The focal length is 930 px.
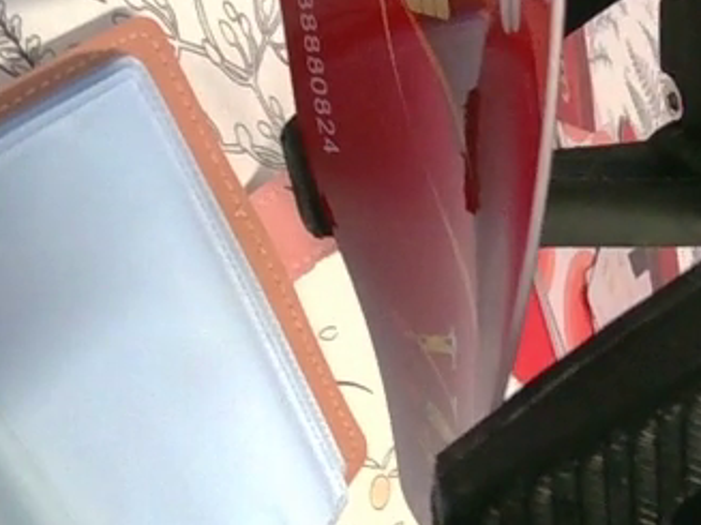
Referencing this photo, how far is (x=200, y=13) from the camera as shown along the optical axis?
186 mm

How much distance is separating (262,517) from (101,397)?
42mm

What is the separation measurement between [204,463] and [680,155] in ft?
0.299

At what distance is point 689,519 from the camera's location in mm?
67

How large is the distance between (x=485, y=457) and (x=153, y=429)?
96 mm

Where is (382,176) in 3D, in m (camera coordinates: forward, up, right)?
(0.097, 0.009, 0.004)

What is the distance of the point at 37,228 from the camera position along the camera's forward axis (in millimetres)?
136

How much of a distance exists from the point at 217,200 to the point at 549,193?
2.85 inches

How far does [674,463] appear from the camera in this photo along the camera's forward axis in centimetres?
6.0

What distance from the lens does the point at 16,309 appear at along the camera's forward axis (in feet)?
0.432

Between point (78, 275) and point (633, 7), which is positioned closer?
point (78, 275)

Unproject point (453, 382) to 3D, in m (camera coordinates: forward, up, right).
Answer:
(0.099, -0.013, 0.011)

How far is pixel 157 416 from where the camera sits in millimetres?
151

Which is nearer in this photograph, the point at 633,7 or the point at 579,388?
the point at 579,388

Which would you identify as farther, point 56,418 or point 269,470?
point 269,470

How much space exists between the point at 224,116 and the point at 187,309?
47mm

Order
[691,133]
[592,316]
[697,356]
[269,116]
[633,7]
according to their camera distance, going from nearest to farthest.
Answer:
[697,356] → [691,133] → [269,116] → [592,316] → [633,7]

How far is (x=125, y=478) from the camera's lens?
144 millimetres

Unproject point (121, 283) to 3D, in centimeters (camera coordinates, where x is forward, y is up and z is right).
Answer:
(14.7, -0.3, -3.5)

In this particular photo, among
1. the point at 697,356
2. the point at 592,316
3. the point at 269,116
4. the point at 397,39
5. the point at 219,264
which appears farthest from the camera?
the point at 592,316

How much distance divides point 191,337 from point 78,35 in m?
0.054

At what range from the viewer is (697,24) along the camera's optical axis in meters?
0.123

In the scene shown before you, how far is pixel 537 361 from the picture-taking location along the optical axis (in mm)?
304
